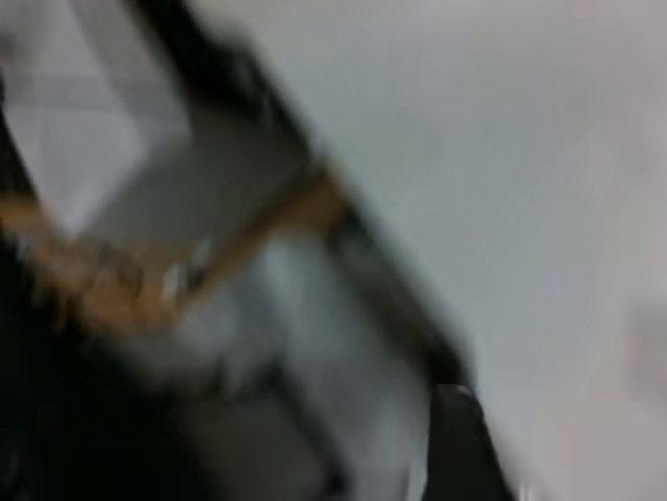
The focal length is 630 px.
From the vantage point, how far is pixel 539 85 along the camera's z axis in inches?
15.02

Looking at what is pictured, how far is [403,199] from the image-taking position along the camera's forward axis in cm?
43.1

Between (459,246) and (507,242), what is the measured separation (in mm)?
31

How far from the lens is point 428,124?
16.55 inches

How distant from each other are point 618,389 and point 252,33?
1.186 ft

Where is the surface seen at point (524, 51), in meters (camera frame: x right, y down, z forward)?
(0.119, -0.124, 0.387)

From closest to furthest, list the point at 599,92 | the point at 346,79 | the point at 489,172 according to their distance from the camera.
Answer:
the point at 599,92
the point at 489,172
the point at 346,79

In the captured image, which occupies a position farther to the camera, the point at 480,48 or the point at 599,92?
the point at 480,48

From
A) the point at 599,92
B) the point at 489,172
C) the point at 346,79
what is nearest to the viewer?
the point at 599,92

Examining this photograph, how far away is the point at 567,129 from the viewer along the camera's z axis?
37.3 cm

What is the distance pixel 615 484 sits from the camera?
37.0cm

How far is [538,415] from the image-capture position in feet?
1.278

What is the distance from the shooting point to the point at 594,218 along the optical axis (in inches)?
14.41

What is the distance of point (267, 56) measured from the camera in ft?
1.614

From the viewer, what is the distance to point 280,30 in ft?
1.589

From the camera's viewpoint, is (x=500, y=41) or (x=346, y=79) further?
(x=346, y=79)

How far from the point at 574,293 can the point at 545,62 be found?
13.8cm

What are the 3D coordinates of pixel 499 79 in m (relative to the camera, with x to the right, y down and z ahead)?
(0.106, -0.109, 0.395)

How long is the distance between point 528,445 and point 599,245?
130 mm

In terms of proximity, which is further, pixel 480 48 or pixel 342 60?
pixel 342 60

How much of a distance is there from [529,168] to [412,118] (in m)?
0.087

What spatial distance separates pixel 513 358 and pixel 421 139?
0.153 m

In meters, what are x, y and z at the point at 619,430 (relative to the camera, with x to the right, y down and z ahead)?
(0.167, 0.100, 0.366)
